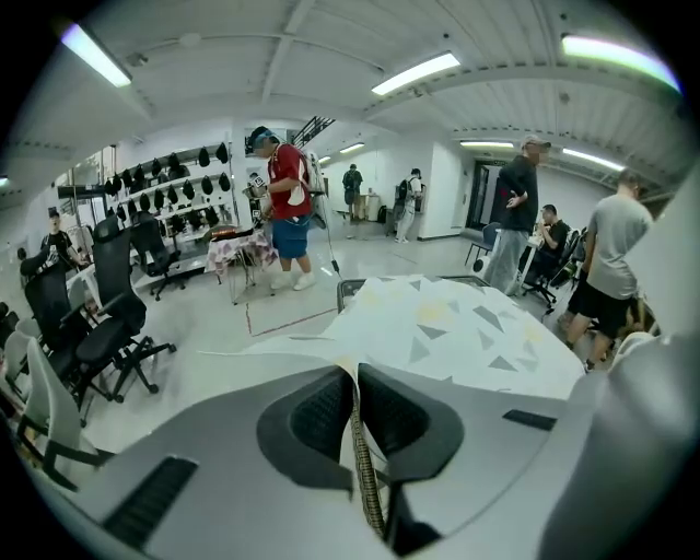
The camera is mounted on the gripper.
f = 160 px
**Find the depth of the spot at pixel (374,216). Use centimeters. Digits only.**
482

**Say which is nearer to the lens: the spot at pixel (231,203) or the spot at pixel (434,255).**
spot at pixel (231,203)

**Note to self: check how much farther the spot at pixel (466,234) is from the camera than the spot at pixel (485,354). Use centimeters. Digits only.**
455

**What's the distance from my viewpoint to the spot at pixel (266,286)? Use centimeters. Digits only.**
192

